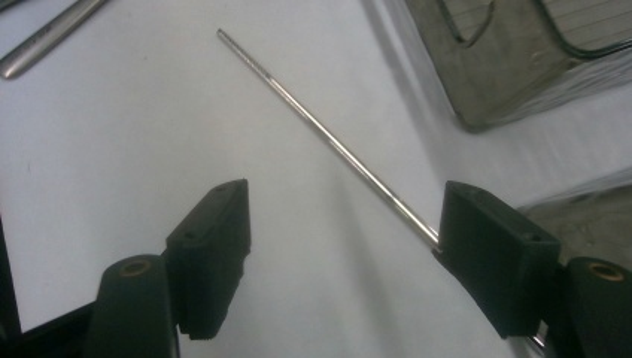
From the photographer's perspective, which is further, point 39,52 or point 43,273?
point 39,52

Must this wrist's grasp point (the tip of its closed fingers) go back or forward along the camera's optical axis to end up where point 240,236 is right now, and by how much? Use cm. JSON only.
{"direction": "back", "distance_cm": 2.3}

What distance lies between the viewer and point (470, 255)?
3.30 inches

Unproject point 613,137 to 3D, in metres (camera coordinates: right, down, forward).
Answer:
(0.164, -0.023, 0.177)

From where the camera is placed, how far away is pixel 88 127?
0.576 feet

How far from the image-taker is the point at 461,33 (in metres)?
0.149

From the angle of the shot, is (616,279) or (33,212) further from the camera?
(33,212)

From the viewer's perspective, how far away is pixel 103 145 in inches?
6.83

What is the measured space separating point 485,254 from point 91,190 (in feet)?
0.600

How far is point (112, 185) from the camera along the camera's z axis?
16.9 cm

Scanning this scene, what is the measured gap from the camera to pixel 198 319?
70mm

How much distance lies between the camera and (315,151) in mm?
174

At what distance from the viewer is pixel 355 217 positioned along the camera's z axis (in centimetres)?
16.8

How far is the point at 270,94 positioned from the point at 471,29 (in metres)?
0.103

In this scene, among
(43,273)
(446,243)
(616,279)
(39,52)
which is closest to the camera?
(616,279)

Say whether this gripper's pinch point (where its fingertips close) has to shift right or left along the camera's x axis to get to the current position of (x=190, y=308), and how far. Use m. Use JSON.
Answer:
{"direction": "left", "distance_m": 0.036}

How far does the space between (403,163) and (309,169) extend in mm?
50

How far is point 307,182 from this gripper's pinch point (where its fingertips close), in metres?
0.060

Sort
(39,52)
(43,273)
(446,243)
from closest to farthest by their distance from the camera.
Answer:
(446,243) → (43,273) → (39,52)

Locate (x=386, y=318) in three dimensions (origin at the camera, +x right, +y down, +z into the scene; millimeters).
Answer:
(35, 68, 158)

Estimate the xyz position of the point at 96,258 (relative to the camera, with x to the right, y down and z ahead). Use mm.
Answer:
(-110, 40, 162)

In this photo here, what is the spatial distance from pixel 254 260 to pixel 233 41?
12.4 cm

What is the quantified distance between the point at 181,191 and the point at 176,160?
0.057 feet

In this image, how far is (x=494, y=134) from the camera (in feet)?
0.581

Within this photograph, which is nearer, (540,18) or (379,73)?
(540,18)

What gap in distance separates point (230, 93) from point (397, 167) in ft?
0.330

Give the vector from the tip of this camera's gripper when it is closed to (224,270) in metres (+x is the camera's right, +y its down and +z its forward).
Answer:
(-0.031, 0.015, -0.035)
